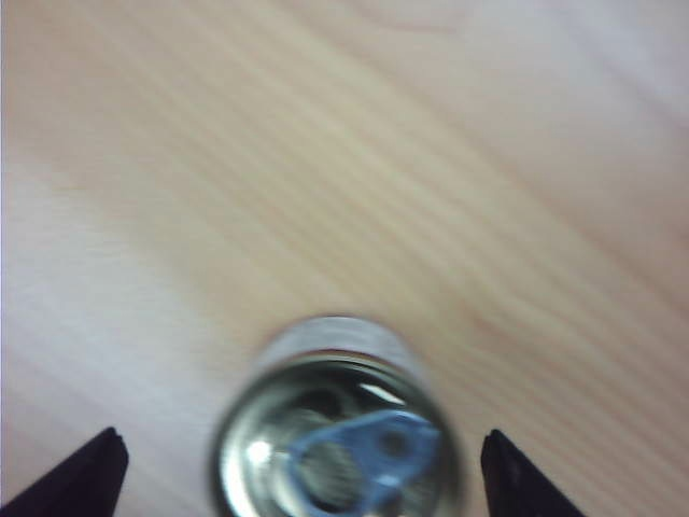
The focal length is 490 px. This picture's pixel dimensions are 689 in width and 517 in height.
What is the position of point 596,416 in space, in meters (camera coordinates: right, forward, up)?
(0.071, 0.142, -0.046)

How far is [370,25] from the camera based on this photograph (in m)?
0.128

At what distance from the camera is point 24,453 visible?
0.147 m

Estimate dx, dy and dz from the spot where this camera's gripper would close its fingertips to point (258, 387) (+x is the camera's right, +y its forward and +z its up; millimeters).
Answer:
(-11, 11, 9)

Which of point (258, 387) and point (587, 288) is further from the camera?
point (587, 288)

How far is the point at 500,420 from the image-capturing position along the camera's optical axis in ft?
0.468

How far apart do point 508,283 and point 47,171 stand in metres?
0.131

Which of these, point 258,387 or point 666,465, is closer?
point 258,387

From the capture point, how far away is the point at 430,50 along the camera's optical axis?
5.08 inches

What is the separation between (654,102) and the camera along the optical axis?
13.0 cm

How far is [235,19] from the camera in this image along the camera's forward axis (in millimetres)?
128

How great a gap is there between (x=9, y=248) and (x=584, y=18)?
167 millimetres

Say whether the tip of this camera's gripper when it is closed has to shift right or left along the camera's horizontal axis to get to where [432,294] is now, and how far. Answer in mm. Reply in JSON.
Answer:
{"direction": "right", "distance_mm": 32}

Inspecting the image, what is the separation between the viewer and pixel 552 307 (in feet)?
0.452

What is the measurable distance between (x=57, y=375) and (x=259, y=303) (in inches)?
2.48

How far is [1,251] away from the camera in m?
0.138

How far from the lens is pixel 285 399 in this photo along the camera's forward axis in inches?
4.21

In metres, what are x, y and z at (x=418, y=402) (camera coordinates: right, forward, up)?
(0.015, 0.111, -0.033)

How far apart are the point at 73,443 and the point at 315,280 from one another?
88mm

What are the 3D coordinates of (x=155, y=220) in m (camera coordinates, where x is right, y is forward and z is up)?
(-0.054, 0.136, 0.010)

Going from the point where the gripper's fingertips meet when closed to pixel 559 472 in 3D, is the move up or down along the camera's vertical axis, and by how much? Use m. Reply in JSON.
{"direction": "down", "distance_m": 0.026}

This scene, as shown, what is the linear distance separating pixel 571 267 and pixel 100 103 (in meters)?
0.135

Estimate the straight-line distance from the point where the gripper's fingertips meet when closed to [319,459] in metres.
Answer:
0.015

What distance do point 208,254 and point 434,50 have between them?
82mm
